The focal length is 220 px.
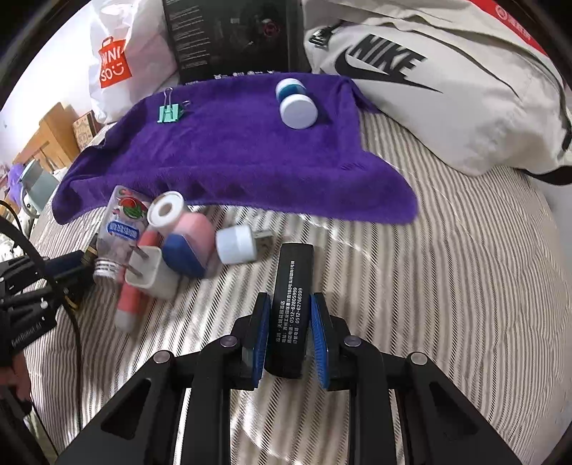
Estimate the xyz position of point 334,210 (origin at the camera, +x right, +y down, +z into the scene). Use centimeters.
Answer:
(3.0, -2.2, 14.6)

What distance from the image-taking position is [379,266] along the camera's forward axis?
136 millimetres

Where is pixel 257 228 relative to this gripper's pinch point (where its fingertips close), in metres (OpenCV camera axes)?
(-0.024, -0.047, 0.024)

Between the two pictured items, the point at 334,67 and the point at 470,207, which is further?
the point at 334,67

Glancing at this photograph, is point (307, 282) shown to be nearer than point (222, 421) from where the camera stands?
No

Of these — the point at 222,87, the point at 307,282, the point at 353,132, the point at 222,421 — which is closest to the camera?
the point at 222,421

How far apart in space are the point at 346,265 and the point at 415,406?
0.329 ft

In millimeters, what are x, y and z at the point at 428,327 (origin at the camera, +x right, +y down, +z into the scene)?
(88, 54, 113)

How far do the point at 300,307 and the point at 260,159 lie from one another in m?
0.134

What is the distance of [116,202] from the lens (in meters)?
0.132

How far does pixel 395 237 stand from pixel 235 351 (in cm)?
12.8

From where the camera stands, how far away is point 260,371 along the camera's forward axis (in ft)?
0.236

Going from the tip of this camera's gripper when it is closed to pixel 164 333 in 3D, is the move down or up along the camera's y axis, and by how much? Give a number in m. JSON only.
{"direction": "down", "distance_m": 0.022}

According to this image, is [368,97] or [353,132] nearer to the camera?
[353,132]

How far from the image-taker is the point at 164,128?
0.769ft

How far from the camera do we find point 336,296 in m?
0.128

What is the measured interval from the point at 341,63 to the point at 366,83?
0.047 m

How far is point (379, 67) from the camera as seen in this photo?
16.9cm

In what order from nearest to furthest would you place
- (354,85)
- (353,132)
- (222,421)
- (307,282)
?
(222,421), (307,282), (353,132), (354,85)

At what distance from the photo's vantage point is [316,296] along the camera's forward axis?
109 mm

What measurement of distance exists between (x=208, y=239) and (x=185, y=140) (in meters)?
0.157

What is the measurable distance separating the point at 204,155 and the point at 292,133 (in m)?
0.091

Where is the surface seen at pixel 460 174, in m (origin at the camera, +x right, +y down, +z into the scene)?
(0.188, -0.077, 0.182)

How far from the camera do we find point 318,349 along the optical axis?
0.080 meters

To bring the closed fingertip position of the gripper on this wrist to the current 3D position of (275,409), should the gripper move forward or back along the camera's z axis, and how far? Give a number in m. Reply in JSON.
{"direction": "back", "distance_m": 0.034}

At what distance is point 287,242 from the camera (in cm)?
14.7

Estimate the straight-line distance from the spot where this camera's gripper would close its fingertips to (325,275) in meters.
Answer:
0.027
